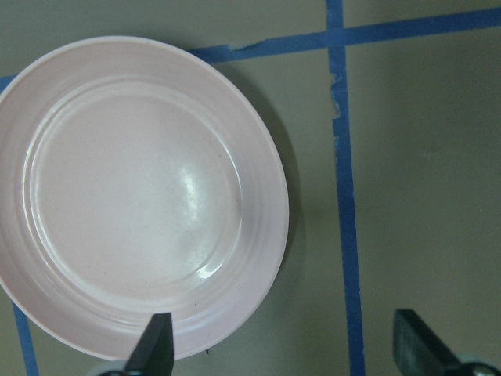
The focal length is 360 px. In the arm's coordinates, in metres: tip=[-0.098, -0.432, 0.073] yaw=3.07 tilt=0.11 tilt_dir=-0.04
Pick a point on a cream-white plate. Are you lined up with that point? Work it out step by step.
Cream-white plate: at (143, 189)
Where the gripper would land: (285, 262)
Offset right in the image ≈ -0.093 m
Offset up in the image ≈ 0.049 m
Image right, in the arm's axes = (cos(yaw), sin(yaw)) = (cos(3.07), sin(3.07)) = (-0.997, 0.072)
Image up, in the arm's axes = (-sin(yaw), cos(yaw)) = (-0.072, -0.997)
Move = offset right × image right + offset up × image up = -0.093 × (-0.997, 0.072) + 0.049 × (-0.072, -0.997) = (0.089, -0.056) m
Target = tip + move = (-0.098, -0.432) + (0.089, -0.056) = (-0.009, -0.488) m
Length of the move = √(0.089² + (-0.056)²) = 0.105 m
Lined up (within 0.02 m)? 0.105 ≥ 0.02, so no
